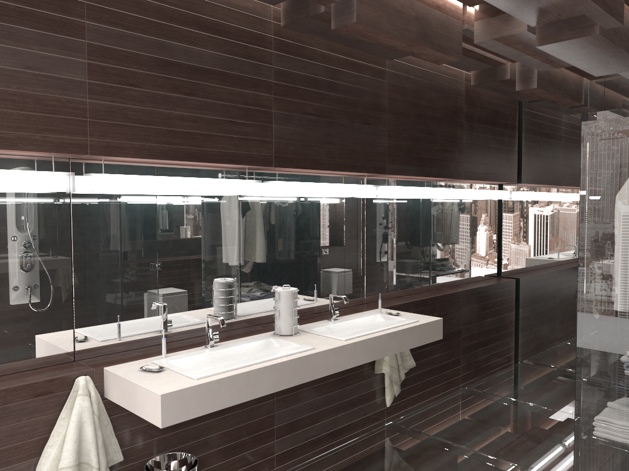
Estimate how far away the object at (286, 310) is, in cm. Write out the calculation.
Endpoints: (285, 284), (287, 335)
Actual size ~ 27.9 cm
Apparent size = sqrt((287 - 285)**2 + (335 - 284)**2) = 51 px
Focal length ~ 540 px
Depth = focal length * actual size / apparent size = 540 * 27.9 / 51 = 295.4 cm
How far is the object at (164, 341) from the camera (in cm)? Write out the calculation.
Endpoints: (163, 328), (164, 357)
Actual size ~ 13.4 cm
Apparent size = sqrt((164 - 163)**2 + (357 - 328)**2) = 29 px
Depth = focal length * actual size / apparent size = 540 * 13.4 / 29 = 249.5 cm
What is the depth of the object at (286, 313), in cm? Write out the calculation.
Endpoints: (285, 284), (286, 335)
Actual size ~ 27.8 cm
Apparent size = sqrt((286 - 285)**2 + (335 - 284)**2) = 51 px
Depth = focal length * actual size / apparent size = 540 * 27.8 / 51 = 294.4 cm
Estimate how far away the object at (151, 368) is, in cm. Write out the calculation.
Endpoints: (139, 368), (163, 369)
Actual size ~ 10.3 cm
Apparent size = sqrt((163 - 139)**2 + (369 - 368)**2) = 24 px
Depth = focal length * actual size / apparent size = 540 * 10.3 / 24 = 231.8 cm
